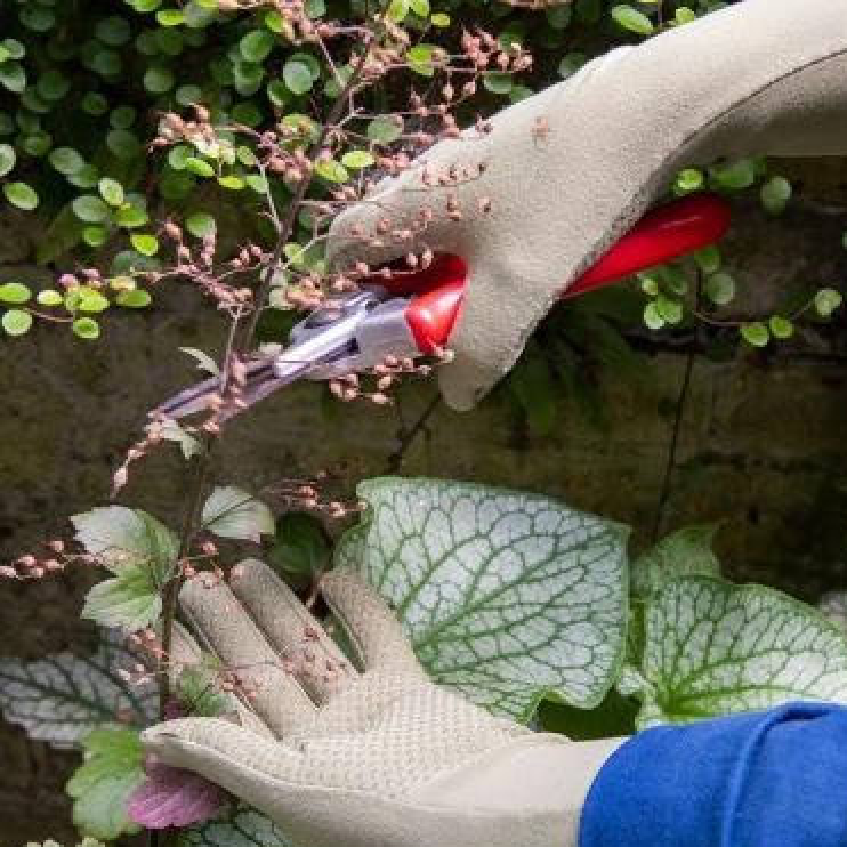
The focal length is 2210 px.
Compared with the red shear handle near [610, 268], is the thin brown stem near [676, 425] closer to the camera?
Nope
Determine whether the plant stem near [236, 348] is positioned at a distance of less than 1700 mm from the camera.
Yep
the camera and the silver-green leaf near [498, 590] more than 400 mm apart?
Yep
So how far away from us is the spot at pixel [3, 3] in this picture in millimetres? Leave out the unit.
877
